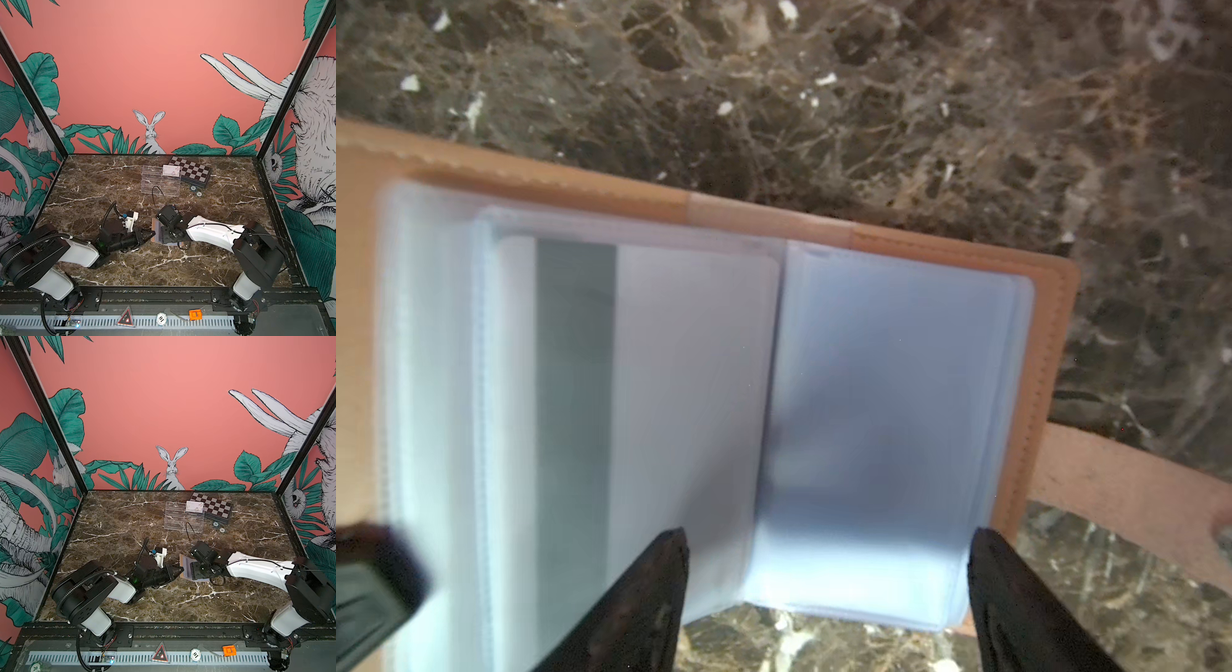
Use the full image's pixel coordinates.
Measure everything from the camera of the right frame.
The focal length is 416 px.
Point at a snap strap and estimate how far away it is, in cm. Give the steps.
Pixel: (1168, 509)
Opposite edges: (1168, 561), (1208, 475)
Size in the image = √((1208 − 1168)² + (561 − 475)²) = 95 px
Physical size ≈ 2.3 cm
Depth = focal length × physical size / size in the image = 416 × 2.3 / 95 = 10.1 cm
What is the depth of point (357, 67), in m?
0.128
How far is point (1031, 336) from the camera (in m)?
0.105
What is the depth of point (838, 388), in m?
0.106
